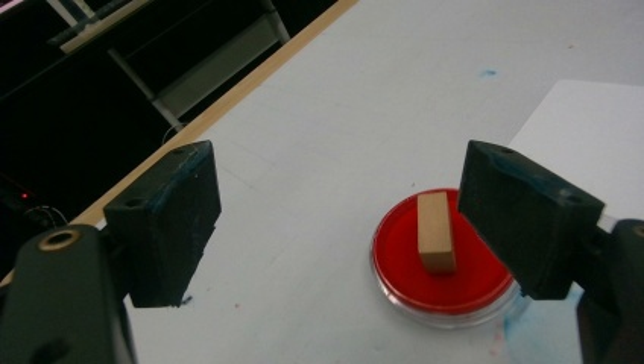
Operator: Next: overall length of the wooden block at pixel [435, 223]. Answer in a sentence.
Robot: I'd guess 1.6 inches.
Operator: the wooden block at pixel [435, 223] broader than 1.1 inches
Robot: no
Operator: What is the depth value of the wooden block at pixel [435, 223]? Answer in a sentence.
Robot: The wooden block at pixel [435, 223] sits about 6.4 inches away.
